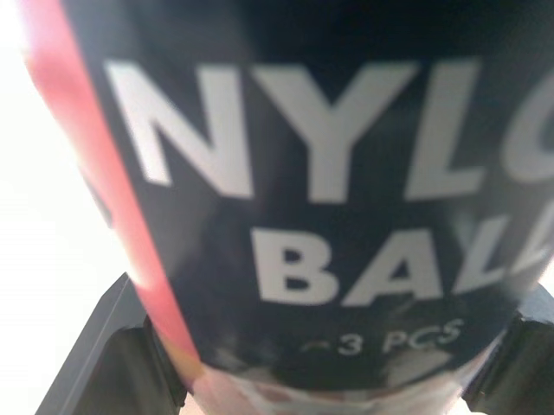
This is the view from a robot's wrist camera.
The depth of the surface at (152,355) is 2.6 inches.
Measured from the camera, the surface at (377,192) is 1.7 inches away.
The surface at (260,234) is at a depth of 1.9 inches.
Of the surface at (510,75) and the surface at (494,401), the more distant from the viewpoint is the surface at (494,401).
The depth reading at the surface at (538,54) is 1.4 inches.
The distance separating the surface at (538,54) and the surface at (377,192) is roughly 0.9 inches.
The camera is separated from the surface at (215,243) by 2.0 inches.
